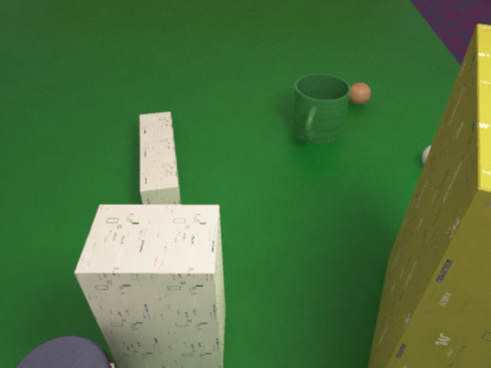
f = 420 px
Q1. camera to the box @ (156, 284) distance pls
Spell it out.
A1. Three hundred four millimetres.

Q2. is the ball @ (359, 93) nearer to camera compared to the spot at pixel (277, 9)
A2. Yes.

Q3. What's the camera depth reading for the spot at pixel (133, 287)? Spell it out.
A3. Three hundred eight millimetres.

